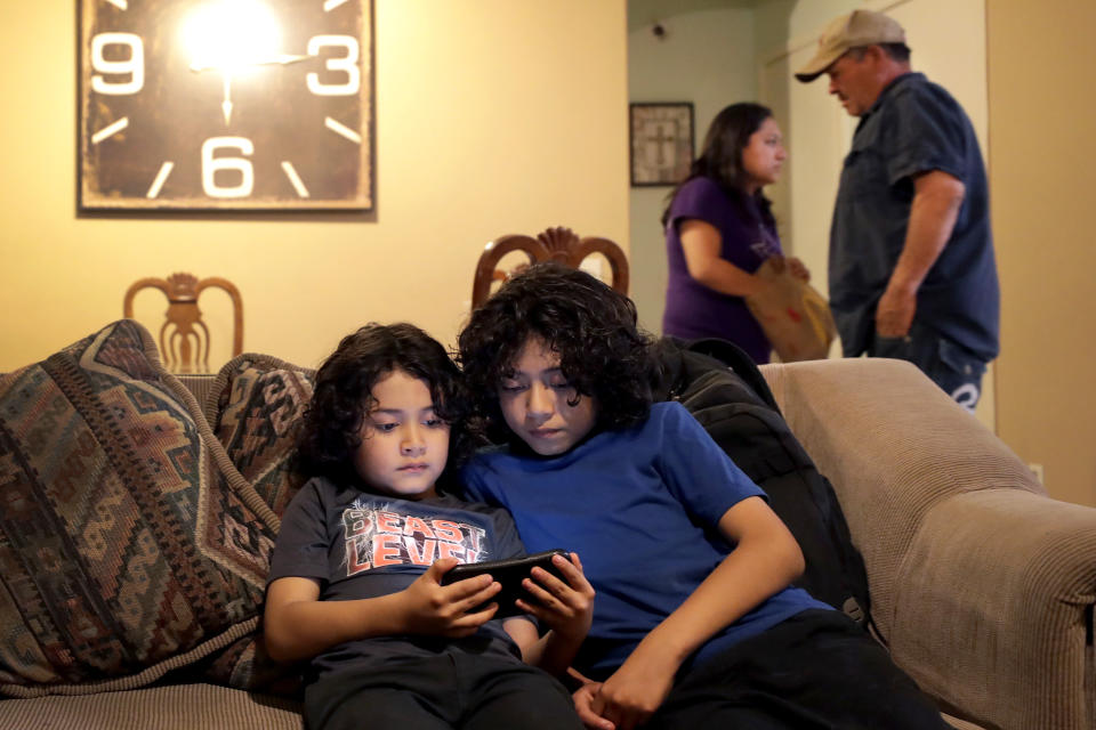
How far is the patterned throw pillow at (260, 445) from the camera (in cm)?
155.3
